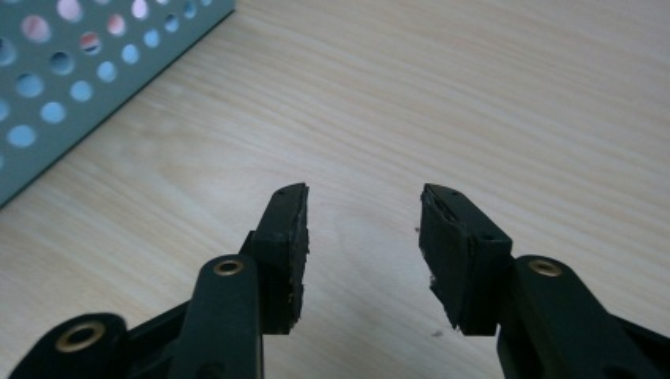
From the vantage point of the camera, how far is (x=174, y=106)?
0.598 ft

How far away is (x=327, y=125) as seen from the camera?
7.27 inches

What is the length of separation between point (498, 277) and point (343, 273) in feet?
0.266

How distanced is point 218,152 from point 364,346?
0.111 meters

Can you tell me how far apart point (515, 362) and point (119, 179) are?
0.167m

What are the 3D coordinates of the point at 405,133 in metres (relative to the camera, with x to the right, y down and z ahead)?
(0.038, -0.030, 0.187)

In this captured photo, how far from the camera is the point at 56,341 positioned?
0.176ft

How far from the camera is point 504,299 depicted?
0.236 feet

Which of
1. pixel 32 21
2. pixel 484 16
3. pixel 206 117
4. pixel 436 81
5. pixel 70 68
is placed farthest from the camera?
pixel 484 16

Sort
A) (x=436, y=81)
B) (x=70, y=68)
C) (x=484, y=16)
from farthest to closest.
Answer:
(x=484, y=16) > (x=436, y=81) > (x=70, y=68)

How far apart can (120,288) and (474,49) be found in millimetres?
242

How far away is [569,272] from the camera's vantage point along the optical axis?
0.216 feet

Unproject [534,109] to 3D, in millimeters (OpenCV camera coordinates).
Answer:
(120, -48, 205)

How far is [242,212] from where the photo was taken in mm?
155

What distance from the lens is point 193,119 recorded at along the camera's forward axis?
0.589 ft

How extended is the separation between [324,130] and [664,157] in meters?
0.193

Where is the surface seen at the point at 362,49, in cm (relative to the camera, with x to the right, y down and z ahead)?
(1.8, -8.9, 22.0)

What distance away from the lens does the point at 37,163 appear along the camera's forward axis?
148 mm

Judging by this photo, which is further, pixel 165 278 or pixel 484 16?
pixel 484 16

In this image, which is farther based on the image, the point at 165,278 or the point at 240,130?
the point at 240,130

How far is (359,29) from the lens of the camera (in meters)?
0.230

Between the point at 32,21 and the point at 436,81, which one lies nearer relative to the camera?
the point at 32,21

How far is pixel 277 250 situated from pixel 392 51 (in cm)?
18.7
